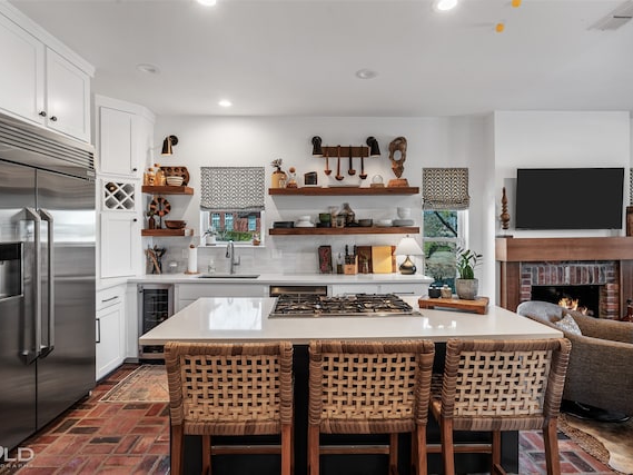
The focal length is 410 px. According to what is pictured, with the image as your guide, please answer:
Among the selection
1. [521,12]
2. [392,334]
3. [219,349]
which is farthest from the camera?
[521,12]

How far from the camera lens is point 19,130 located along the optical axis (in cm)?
244

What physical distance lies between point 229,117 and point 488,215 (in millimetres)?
3249

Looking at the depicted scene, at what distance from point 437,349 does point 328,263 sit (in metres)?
2.66

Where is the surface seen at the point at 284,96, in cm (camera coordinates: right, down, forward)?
(-32, -140, 404)

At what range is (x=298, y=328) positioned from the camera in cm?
196

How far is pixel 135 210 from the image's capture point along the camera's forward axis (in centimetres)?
434

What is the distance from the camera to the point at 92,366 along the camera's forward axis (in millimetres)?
3267

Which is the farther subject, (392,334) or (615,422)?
(615,422)

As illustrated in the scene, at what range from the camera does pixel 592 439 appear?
2622 millimetres

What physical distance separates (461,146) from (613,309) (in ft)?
8.28

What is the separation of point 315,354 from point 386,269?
10.8ft

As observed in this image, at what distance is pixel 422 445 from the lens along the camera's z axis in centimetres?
173

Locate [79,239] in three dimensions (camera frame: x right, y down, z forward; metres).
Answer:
(-1.76, 0.02, 3.02)

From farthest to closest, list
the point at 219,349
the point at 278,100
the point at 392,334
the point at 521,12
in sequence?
1. the point at 278,100
2. the point at 521,12
3. the point at 392,334
4. the point at 219,349

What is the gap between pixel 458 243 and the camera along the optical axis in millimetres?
5016

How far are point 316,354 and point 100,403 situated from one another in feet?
8.11

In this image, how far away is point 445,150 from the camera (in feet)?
16.1

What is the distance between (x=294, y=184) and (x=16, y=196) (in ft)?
9.09

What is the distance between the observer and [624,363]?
269 cm

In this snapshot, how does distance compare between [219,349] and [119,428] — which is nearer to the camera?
[219,349]

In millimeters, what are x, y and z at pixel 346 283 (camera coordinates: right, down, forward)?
(303, 462, 4143)

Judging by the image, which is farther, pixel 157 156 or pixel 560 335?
pixel 157 156
